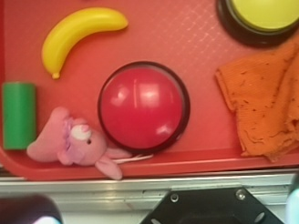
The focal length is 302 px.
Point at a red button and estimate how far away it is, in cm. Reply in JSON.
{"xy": [143, 105], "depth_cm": 25.7}
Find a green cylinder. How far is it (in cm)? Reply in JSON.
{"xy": [19, 116], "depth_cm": 26.1}
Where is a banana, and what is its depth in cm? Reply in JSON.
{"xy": [79, 37], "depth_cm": 27.3}
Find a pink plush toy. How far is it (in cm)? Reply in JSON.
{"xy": [70, 141], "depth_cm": 25.8}
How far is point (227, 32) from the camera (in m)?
0.294
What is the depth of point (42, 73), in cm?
28.4
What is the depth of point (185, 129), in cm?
28.6
